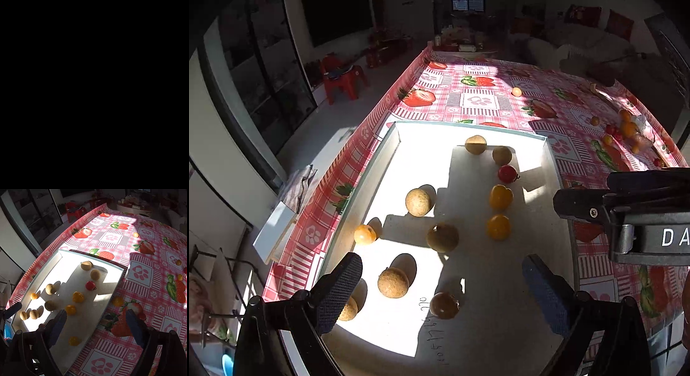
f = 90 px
1. Between the spot at pixel <119, 220> and the spot at pixel <134, 258>, which is further from where the shot was taken?
The spot at pixel <119, 220>
2. Which is nearer in depth, the spot at pixel <135, 283> or the spot at pixel <25, 265>?
The spot at pixel <135, 283>
3. How far apart, point to point, are the spot at pixel <114, 279> and the tan fruit at <95, 274> (inches)?
~1.8 inches
